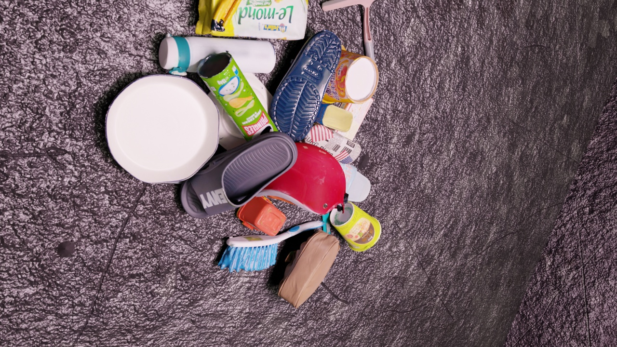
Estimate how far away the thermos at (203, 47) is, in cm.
85.0
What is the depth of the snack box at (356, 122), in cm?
115.2
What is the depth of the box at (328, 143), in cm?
106.2
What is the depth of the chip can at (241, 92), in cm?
86.0
